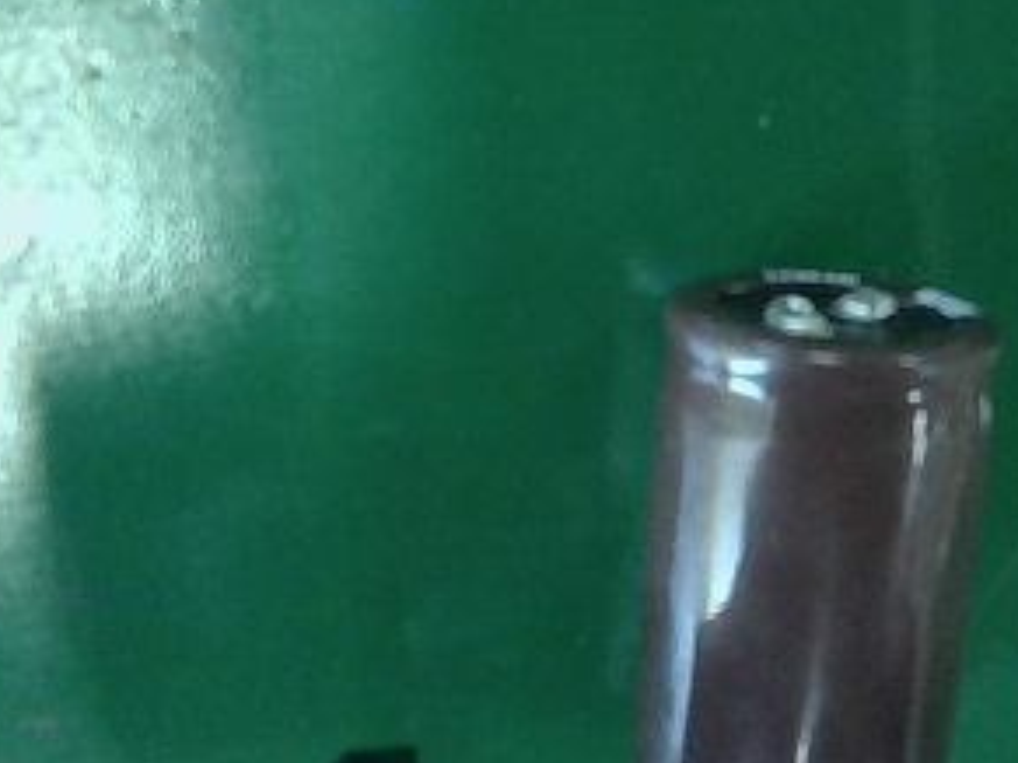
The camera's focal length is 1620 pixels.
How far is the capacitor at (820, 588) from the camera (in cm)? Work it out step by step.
True size ~ 2.8 cm
Edges: (647, 576), (972, 599)
Size in the image = sqrt((972 - 647)**2 + (599 - 576)**2) = 326 px
Depth = focal length * true size / size in the image = 1620 * 2.8 / 326 = 13.9 cm
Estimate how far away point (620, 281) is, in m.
0.160
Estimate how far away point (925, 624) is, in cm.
13.8
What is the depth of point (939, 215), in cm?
16.4
